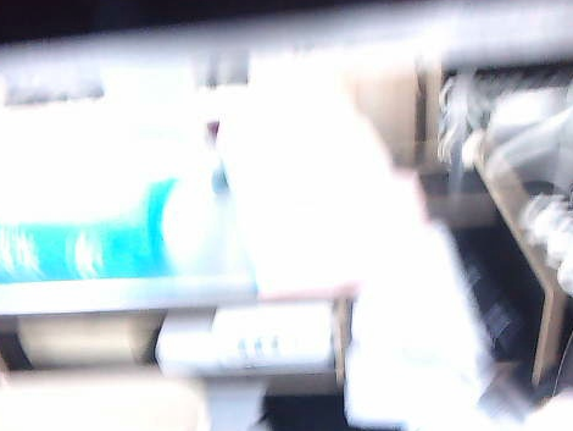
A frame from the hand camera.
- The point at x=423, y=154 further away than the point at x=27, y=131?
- nope
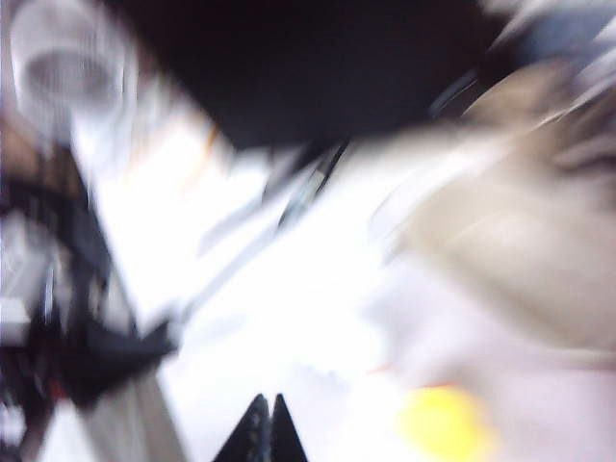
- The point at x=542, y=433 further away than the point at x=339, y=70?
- nope
